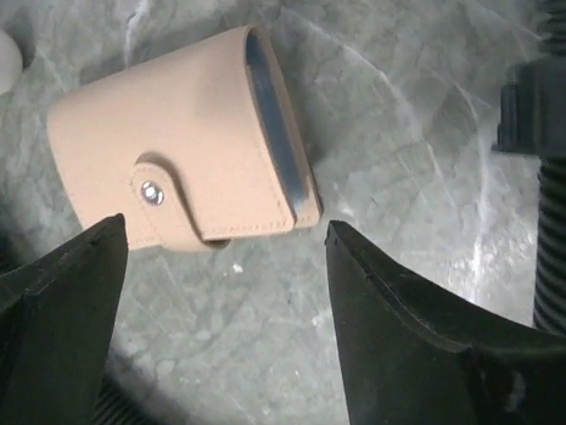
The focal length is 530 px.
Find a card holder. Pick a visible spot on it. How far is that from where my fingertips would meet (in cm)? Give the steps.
Where the fingertips would meet: pixel (223, 229), depth ≈ 14.9 cm
Card holder: pixel (175, 140), depth ≈ 19.0 cm
Forward = object depth − fingertip depth = 19.0 − 14.9 = 4.1 cm
Right of the fingertips ≈ -1.9 cm
Down from the fingertips ≈ -2.7 cm
Distance = √(forward² + right² + down²) = √(4.1² + (-1.9)² + (-2.7)²) = 5.3 cm
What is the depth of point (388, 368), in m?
0.080
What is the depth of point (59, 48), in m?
0.243
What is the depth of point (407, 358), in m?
0.071
